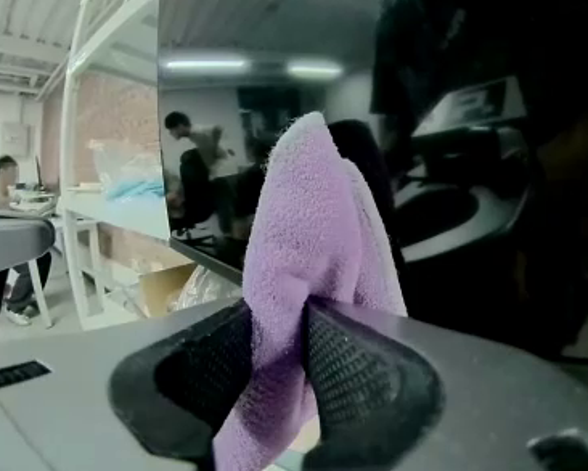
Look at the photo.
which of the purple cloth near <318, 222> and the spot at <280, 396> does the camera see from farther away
The spot at <280, 396> is the farther one.
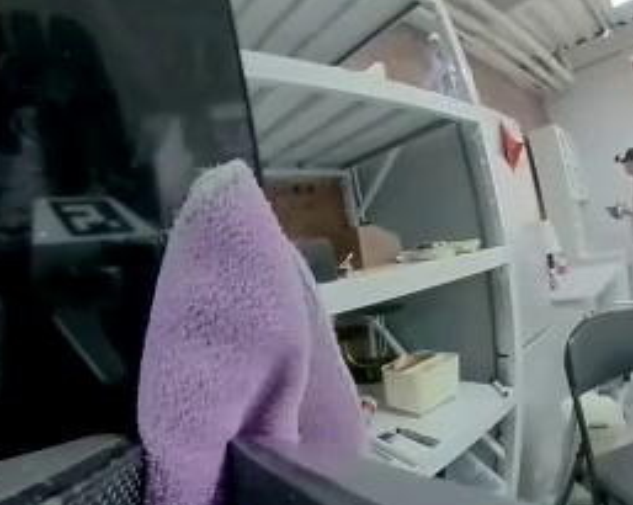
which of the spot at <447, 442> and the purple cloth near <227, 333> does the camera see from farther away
The spot at <447, 442> is the farther one.
